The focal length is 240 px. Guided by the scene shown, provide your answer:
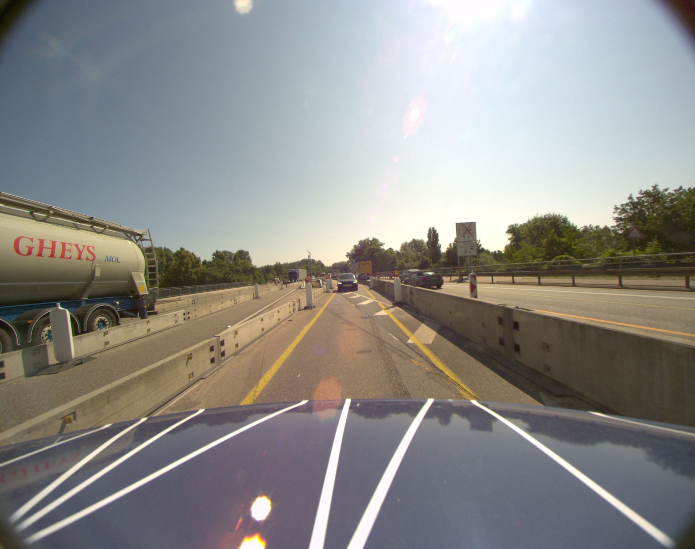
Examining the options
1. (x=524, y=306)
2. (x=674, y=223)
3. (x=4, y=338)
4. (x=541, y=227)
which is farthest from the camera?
(x=541, y=227)

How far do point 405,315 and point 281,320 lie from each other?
4.62 meters

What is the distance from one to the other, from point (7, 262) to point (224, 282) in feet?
192

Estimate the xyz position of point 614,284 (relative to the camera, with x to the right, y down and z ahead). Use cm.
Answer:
(1407, 38, 1295)

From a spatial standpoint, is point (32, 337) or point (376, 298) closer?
point (32, 337)

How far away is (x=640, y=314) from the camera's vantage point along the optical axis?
6.95m

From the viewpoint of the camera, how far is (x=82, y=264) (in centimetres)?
676

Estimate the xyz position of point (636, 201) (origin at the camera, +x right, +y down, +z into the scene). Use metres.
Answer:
(23.63, -6.18, 20.08)

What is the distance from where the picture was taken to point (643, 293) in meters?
10.0

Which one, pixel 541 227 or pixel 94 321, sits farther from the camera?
pixel 541 227

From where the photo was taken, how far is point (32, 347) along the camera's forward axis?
5.46 metres

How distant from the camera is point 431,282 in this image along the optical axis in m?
16.2

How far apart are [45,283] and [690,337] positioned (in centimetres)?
1427

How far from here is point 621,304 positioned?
8.43 m

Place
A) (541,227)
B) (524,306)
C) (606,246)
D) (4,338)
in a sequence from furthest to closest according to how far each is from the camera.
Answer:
(541,227) → (606,246) → (524,306) → (4,338)

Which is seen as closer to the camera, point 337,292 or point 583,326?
point 583,326

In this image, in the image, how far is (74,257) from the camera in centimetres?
659

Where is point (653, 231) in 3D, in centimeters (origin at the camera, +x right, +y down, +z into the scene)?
(2028, -304, 1625)

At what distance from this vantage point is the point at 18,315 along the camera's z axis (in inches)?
225

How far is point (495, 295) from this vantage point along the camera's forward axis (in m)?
13.2

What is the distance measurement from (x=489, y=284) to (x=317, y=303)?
14.7 meters

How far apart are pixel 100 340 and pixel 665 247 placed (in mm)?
29835

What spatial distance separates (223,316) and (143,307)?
10.7 feet
